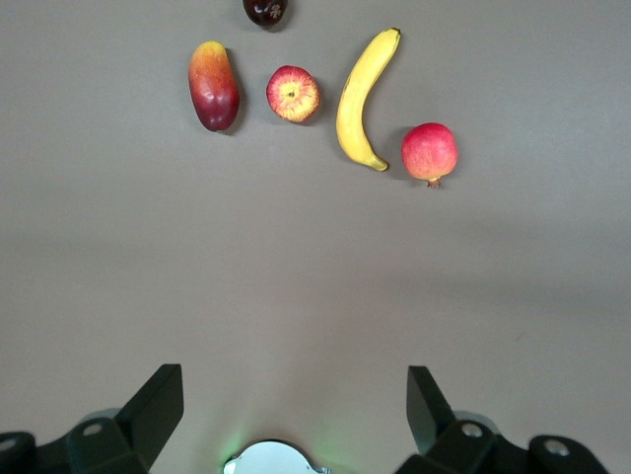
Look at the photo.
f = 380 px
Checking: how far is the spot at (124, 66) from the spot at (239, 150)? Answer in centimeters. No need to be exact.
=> Best guess: 22 cm.
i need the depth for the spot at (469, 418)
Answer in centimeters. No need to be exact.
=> Roughly 66 cm.
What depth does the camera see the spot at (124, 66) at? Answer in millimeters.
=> Roughly 584 mm from the viewpoint.
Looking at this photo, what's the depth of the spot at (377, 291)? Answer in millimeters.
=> It's roughly 626 mm from the lens.
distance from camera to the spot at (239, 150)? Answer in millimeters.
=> 597 mm, roughly.
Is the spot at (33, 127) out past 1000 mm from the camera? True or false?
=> False.
